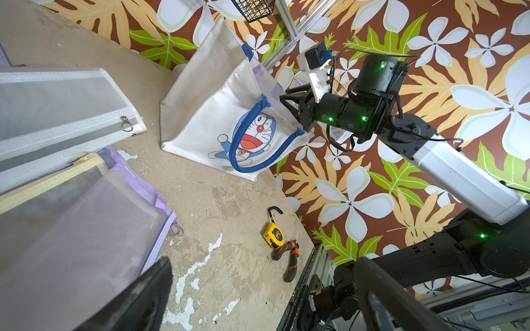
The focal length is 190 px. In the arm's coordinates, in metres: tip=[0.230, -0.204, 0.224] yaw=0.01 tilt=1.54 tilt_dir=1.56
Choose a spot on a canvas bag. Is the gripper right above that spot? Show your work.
Canvas bag: pixel (216, 111)
Where the gripper would land: below the picture
Error right in the picture ≈ -0.063 m
Error up in the picture ≈ 0.305 m
Picture right, in the arm's axes = (cos(yaw), sin(yaw)) = (cos(0.01), sin(0.01)) = (1.000, 0.010)
Picture up, in the arm's axes = (-sin(yaw), cos(yaw)) = (-0.010, 1.000)
Move = error right × picture right + error up × picture up = -0.063 × (1.000, 0.010) + 0.305 × (-0.010, 1.000) = (-0.066, 0.304) m
New position = tip + move = (0.230, -0.204) + (-0.066, 0.304) = (0.164, 0.100) m
Distance to move = √((-0.066)² + 0.304²) = 0.311 m
Lined up (within 0.02 m)? 0.311 ≥ 0.02, so no
